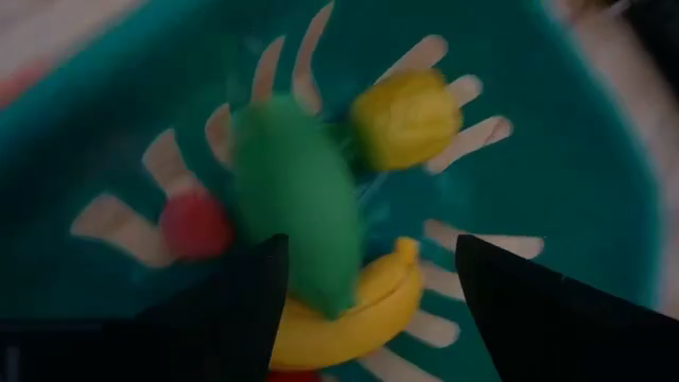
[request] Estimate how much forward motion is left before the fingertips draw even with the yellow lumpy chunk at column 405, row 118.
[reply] around 2.3 inches
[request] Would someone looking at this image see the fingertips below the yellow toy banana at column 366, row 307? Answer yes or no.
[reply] no
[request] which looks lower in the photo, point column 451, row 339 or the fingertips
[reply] point column 451, row 339
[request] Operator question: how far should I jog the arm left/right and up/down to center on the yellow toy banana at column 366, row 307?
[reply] 0.0 inches to the left; 1.2 inches down
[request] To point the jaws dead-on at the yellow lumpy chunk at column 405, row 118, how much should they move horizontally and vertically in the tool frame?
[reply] 0.7 inches to the right; 1.4 inches up
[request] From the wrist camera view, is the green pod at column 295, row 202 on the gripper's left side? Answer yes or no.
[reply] yes
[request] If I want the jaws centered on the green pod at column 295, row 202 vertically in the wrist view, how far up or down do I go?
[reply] 0.4 inches up
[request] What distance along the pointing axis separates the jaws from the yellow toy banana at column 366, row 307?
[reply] around 0.5 inches
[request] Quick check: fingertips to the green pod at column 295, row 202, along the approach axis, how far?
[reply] around 0.8 inches
